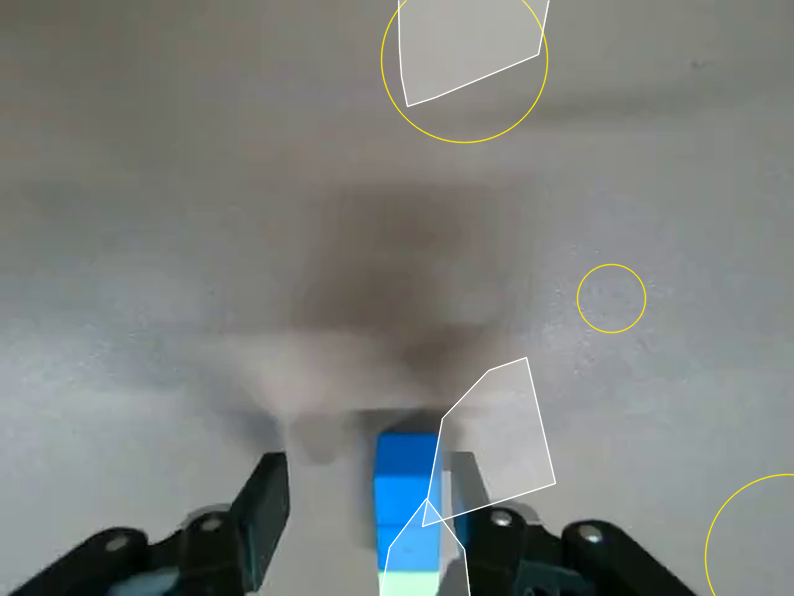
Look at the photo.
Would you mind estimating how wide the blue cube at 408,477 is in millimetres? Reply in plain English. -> The blue cube at 408,477: about 18 millimeters.
